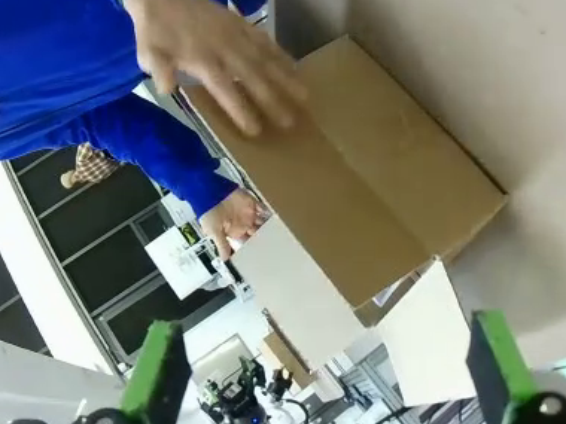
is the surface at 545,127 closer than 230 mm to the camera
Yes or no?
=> no
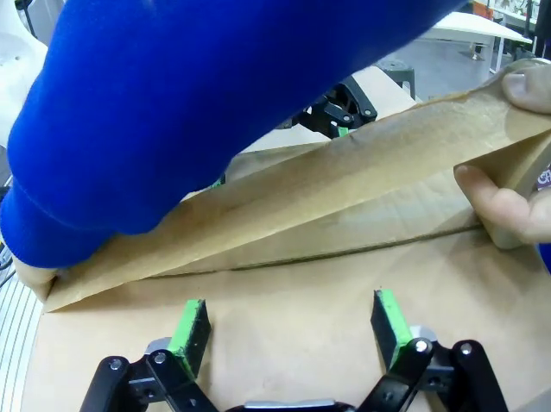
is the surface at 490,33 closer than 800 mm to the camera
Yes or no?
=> no
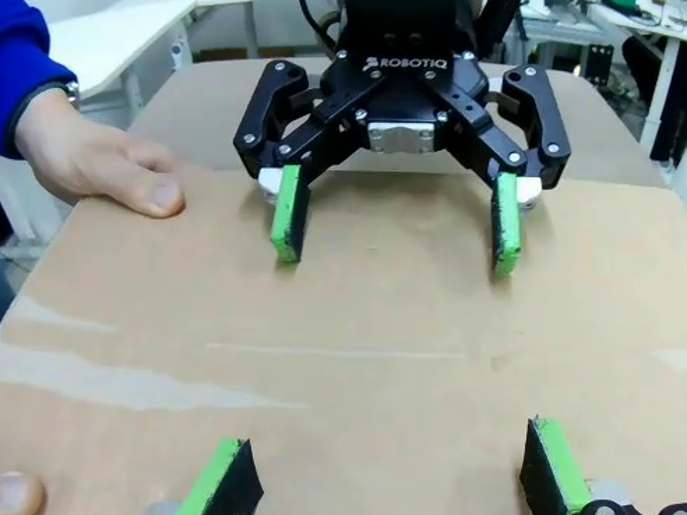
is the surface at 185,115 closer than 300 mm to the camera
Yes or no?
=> no
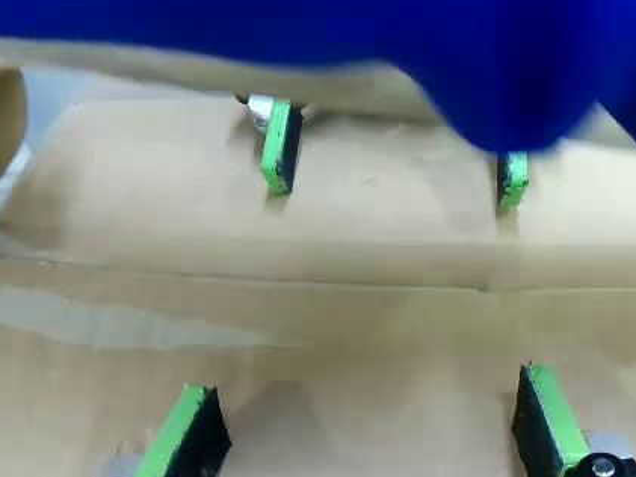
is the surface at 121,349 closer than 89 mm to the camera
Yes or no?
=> no
